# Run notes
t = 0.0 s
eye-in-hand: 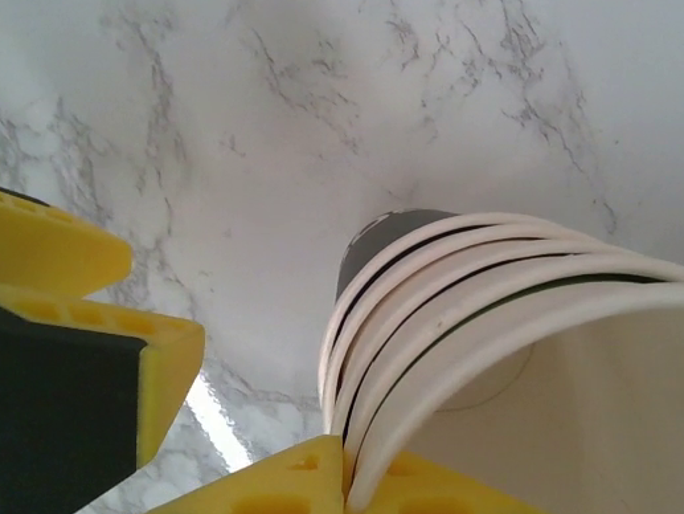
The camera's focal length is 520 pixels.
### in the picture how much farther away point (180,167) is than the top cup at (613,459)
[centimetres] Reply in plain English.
In this image, point (180,167) is behind the top cup at (613,459) by roughly 13.9 centimeters.

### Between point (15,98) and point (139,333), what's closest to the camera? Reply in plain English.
Depth-wise, of point (15,98) and point (139,333), the nearer is point (139,333).

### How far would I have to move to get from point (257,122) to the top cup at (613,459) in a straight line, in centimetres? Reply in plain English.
Measured in 3D, the distance from point (257,122) to the top cup at (613,459) is 21.5 centimeters.

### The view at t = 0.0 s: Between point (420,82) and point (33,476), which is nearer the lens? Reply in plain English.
Out of point (33,476) and point (420,82), closest to the camera is point (33,476).

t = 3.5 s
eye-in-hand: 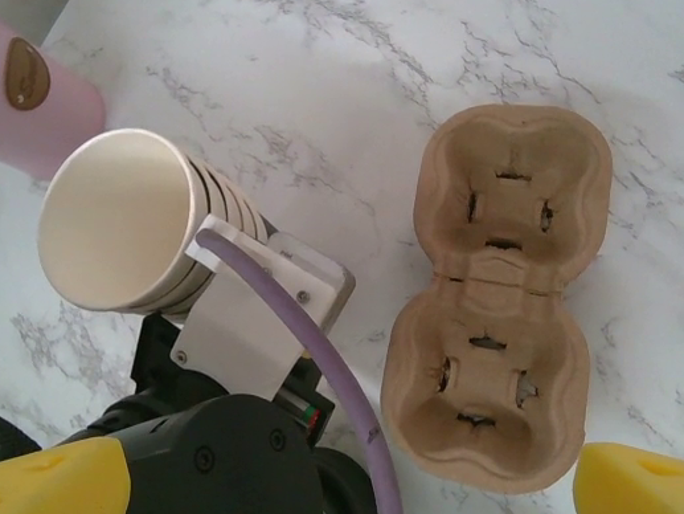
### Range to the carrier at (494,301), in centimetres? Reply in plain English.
Relative to the camera, the carrier at (494,301) sits at a depth of 28.5 centimeters.

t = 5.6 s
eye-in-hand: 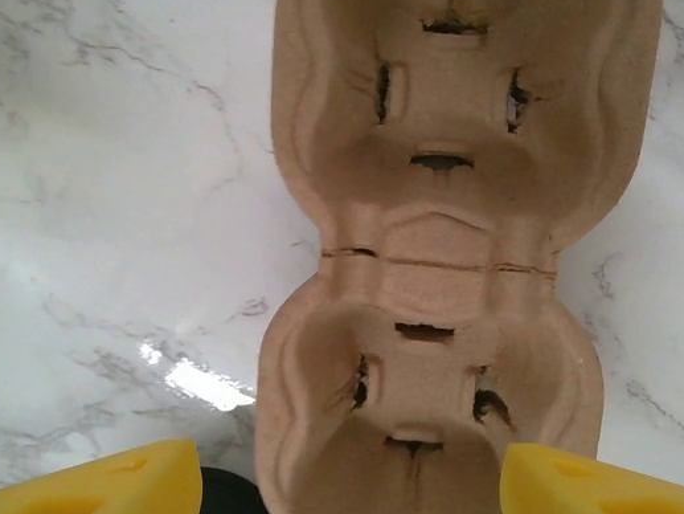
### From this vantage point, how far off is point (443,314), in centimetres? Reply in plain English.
Point (443,314) appears at a camera distance of 15.7 centimeters.

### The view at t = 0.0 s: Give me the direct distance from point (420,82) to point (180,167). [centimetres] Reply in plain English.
The distance from point (420,82) to point (180,167) is 13.0 centimeters.

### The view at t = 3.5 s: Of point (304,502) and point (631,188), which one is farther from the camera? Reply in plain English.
Of point (631,188) and point (304,502), the one farther from the camera is point (631,188).

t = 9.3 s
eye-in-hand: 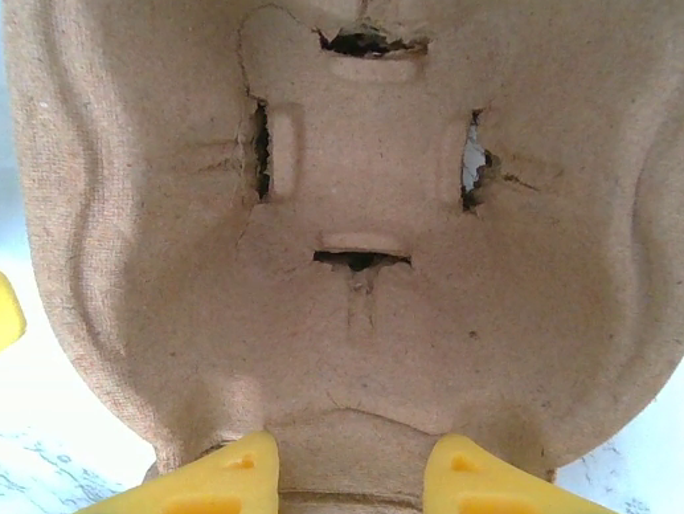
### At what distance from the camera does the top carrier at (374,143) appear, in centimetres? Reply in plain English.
The depth at the top carrier at (374,143) is 11.9 centimeters.

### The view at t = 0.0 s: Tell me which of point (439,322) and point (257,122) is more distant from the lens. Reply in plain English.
Between point (439,322) and point (257,122), the one lying at greater depth is point (257,122).

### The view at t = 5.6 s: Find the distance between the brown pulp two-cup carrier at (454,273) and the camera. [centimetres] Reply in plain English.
The brown pulp two-cup carrier at (454,273) is at a depth of 15.3 centimeters.

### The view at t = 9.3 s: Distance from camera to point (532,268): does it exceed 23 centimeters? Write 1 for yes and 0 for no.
0

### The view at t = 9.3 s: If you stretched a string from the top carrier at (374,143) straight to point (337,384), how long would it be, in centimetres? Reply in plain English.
The distance separating the top carrier at (374,143) and point (337,384) is roughly 5.5 centimeters.

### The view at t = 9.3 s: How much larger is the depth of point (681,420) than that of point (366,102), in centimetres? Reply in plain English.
With point (366,102) set to zero depth, point (681,420) sits at 3.9 centimeters.

